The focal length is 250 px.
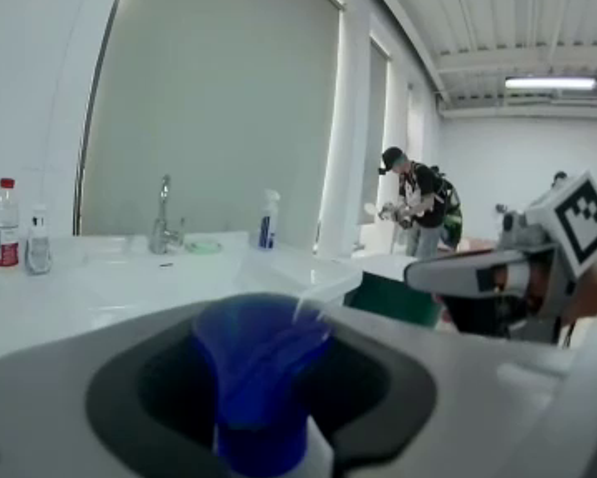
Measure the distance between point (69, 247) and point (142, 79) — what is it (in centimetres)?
67.0

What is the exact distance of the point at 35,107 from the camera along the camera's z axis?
1.235 ft

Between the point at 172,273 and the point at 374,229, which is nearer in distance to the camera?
the point at 172,273

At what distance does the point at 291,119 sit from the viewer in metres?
1.39

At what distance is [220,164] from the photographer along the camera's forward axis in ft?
3.58

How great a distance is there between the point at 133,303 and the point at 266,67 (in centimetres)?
126.7

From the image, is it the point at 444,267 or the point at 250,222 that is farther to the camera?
the point at 250,222

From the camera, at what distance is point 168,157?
889mm

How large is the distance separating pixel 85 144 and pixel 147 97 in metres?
0.30

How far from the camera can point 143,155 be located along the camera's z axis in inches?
31.87

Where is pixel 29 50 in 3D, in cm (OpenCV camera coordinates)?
(-70.6, -46.0, 29.9)

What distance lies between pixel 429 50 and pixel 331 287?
3.24m

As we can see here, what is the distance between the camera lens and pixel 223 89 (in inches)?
38.59

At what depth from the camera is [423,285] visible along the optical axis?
22.9 centimetres

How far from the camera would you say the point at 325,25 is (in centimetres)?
142.0

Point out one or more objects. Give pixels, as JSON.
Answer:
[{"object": "blue-capped bottle", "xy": [258, 390]}]

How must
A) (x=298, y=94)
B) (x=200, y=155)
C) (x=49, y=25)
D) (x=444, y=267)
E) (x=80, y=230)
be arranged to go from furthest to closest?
(x=298, y=94)
(x=200, y=155)
(x=80, y=230)
(x=49, y=25)
(x=444, y=267)

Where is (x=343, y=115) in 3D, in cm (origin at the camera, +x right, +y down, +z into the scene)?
(35.3, -87.2, 168.5)
